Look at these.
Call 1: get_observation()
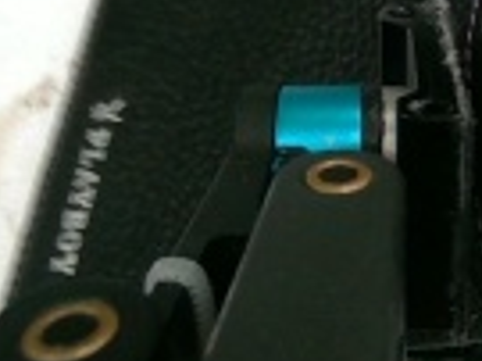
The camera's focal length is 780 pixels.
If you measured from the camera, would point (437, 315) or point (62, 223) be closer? point (437, 315)
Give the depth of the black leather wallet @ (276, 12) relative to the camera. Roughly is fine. 133 mm
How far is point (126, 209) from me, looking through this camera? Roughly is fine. 128 mm
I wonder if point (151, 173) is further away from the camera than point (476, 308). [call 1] yes
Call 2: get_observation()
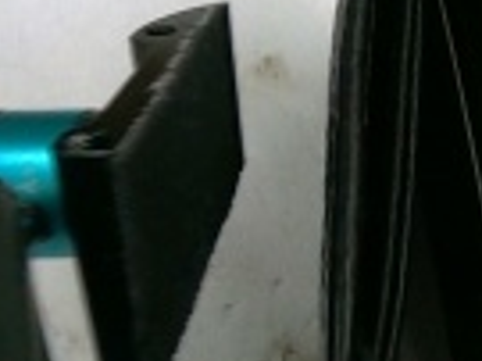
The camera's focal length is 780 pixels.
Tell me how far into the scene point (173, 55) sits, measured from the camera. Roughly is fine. 95 mm
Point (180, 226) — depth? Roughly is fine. 92 mm
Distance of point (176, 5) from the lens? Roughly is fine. 210 mm
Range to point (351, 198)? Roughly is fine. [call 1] 74 mm
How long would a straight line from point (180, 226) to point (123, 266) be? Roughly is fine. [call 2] 12 mm
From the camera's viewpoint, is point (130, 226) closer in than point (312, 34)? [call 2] yes
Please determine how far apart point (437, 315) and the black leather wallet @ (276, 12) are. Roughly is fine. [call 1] 65 mm
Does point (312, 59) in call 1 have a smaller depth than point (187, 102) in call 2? no
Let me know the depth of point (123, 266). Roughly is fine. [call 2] 82 mm
